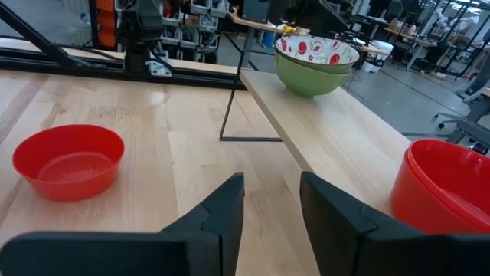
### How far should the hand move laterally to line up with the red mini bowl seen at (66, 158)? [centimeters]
left by 27.4

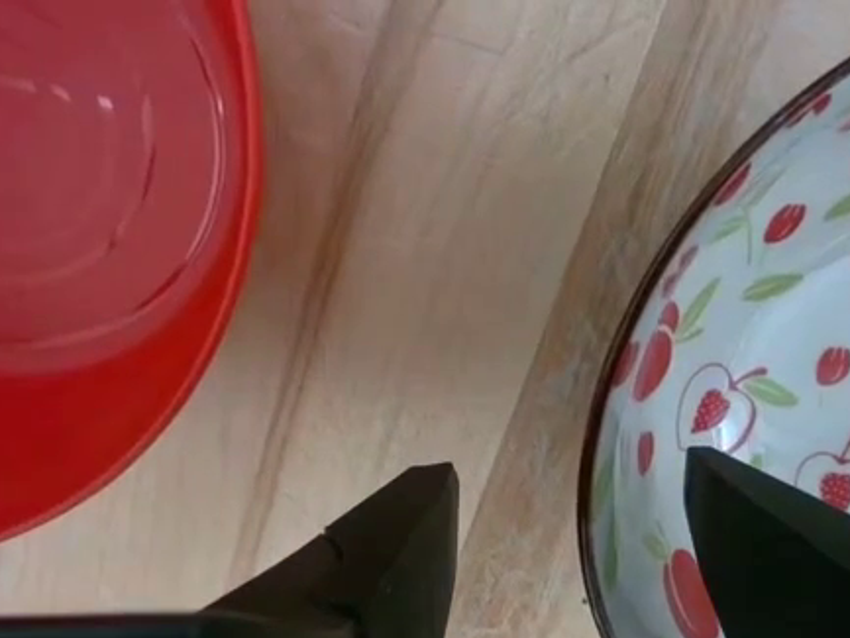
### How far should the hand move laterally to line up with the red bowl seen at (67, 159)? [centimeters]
left by 8.9

